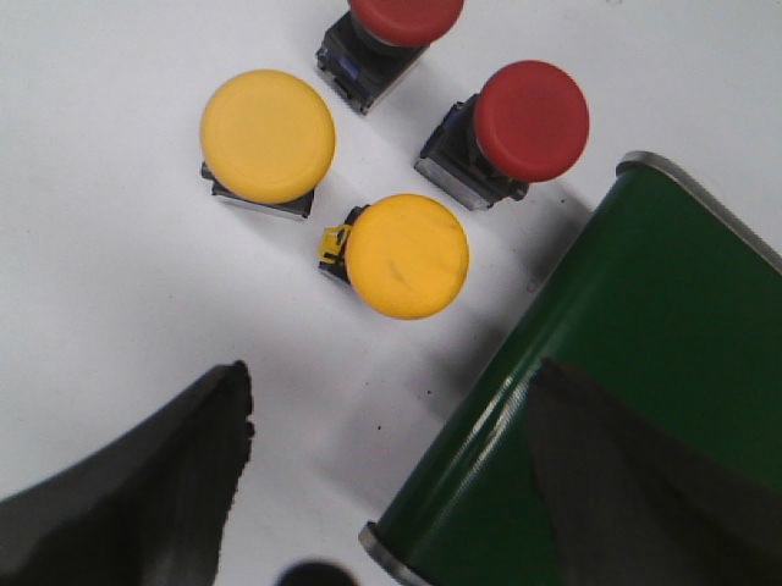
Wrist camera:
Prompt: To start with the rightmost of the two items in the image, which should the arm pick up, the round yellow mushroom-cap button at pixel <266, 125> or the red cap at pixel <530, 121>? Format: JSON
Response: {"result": "the red cap"}

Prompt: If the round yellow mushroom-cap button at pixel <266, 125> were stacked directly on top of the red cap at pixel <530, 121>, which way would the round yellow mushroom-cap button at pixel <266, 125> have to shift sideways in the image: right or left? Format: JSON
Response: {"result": "right"}

